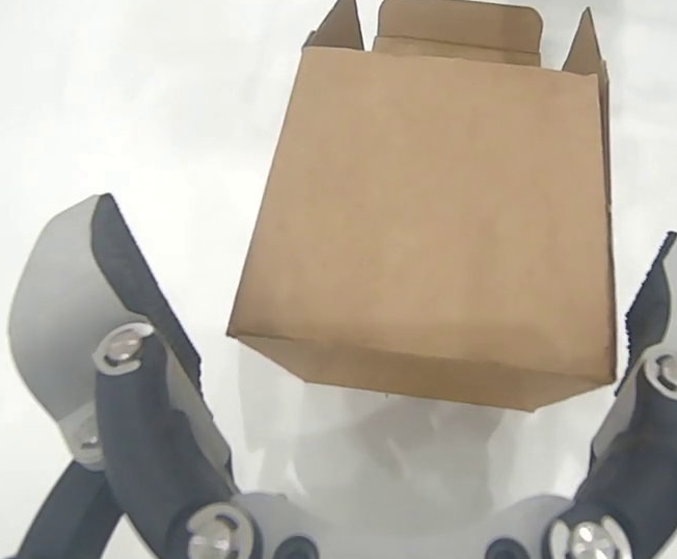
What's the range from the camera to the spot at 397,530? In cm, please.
It's about 16.6 cm away.
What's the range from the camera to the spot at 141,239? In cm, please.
It's about 21.3 cm away.
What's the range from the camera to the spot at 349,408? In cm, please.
It's about 18.0 cm away.
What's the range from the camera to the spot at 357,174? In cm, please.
It's about 11.1 cm away.
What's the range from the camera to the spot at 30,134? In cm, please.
It's about 23.8 cm away.
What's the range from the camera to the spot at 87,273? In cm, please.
It's about 8.9 cm away.
